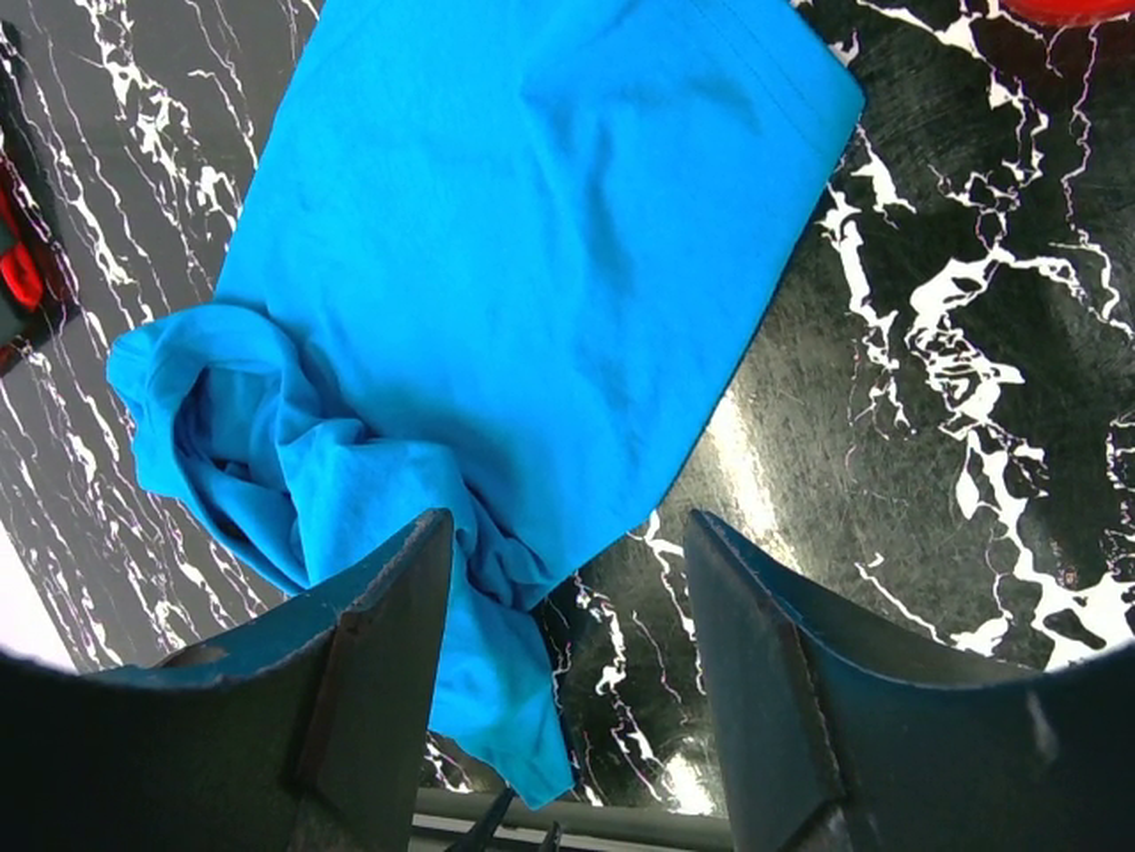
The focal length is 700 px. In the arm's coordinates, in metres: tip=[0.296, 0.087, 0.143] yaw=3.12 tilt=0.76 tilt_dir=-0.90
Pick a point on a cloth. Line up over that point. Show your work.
Cloth: pixel (531, 267)
Going straight down, the gripper lands at: (755, 392)
Gap right in the picture ≈ -0.092 m
Gap up in the picture ≈ 0.043 m
Picture right, in the arm's axes = (cos(yaw), sin(yaw)) = (cos(3.12), sin(3.12)) = (-1.000, 0.022)
Picture up, in the arm's axes = (-sin(yaw), cos(yaw)) = (-0.022, -1.000)
Move = gap right * picture right + gap up * picture up = -0.092 * (-1.000, 0.022) + 0.043 * (-0.022, -1.000) = (0.091, -0.045) m
New position = tip + move = (0.296, 0.087) + (0.091, -0.045) = (0.387, 0.042) m
Length of the move = sqrt(0.091^2 + (-0.045)^2) = 0.102 m
Already lined up (within 0.02 m)? 0.102 >= 0.02, so no
